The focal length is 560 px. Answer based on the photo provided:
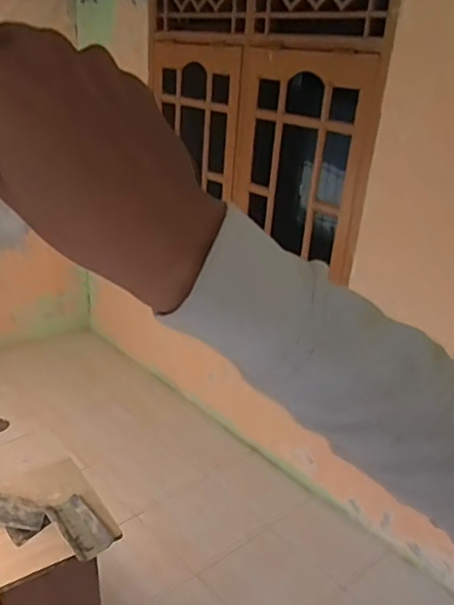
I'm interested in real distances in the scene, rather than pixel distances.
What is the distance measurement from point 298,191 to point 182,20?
0.963m

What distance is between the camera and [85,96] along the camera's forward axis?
217 mm

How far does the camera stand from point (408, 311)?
6.126ft

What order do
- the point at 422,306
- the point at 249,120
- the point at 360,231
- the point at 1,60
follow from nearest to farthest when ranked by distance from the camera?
the point at 1,60 → the point at 422,306 → the point at 360,231 → the point at 249,120

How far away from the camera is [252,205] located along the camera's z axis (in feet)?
8.510

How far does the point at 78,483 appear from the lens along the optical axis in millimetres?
1338

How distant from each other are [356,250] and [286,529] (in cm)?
110.7

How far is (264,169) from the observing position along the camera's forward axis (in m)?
2.463

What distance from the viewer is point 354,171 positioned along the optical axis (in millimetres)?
2054

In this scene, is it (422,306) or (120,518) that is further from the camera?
(120,518)

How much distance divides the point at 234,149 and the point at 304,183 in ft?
1.373

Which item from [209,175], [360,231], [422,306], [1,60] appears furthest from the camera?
[209,175]

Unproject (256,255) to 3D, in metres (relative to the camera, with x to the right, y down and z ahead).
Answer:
(0.012, -0.019, 0.236)

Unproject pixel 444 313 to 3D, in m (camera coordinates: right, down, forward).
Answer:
(0.685, 0.036, 1.761)

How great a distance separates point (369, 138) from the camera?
77.53 inches

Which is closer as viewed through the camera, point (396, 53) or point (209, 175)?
point (396, 53)

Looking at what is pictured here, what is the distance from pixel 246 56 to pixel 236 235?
2.340 m

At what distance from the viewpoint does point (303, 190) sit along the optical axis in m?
2.320

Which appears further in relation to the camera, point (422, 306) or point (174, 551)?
point (174, 551)

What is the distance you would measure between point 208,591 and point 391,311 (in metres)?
1.170

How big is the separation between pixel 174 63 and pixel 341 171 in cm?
108.9

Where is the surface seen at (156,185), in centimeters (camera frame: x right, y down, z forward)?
(-2.7, -4.5, 22.1)

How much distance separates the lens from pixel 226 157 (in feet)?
8.478
